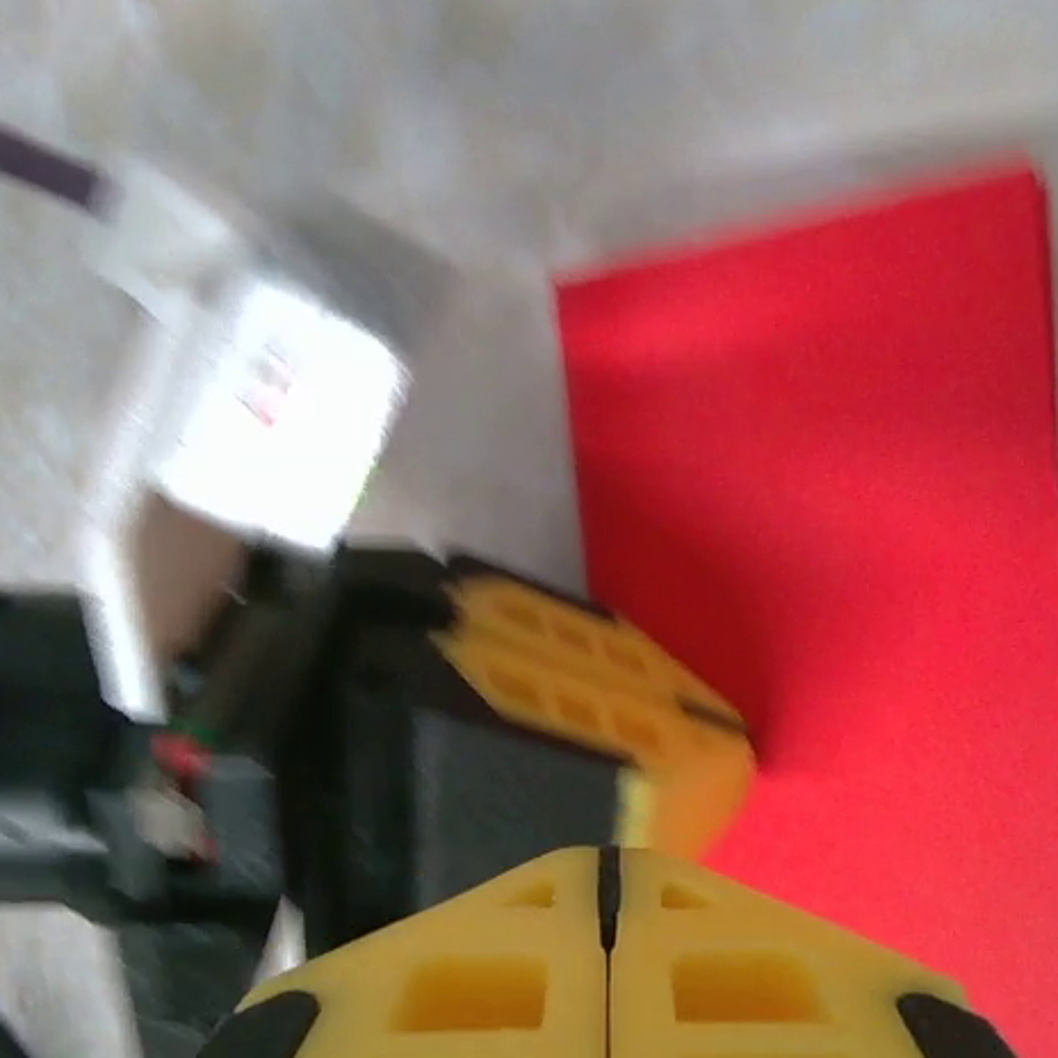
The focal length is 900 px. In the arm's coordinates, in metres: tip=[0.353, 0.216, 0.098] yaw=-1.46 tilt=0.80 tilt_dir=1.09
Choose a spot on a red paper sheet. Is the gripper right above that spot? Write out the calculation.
Red paper sheet: at (817, 404)
Spot straight below the gripper: (924, 739)
Offset right in the picture ≈ -0.020 m
Offset up in the picture ≈ 0.061 m
Picture right, in the arm's axes = (cos(yaw), sin(yaw)) = (cos(-1.46), sin(-1.46)) = (0.111, -0.994)
Picture up, in the arm's axes = (-sin(yaw), cos(yaw)) = (0.994, 0.111)
Move = offset right * picture right + offset up * picture up = -0.020 * (0.111, -0.994) + 0.061 * (0.994, 0.111) = (0.058, 0.027) m
Goal = tip + move = (0.353, 0.216) + (0.058, 0.027) = (0.411, 0.243) m
Distance to move = sqrt(0.058^2 + 0.027^2) = 0.064 m
Lined up (within 0.02 m)? 0.064 >= 0.02, so no
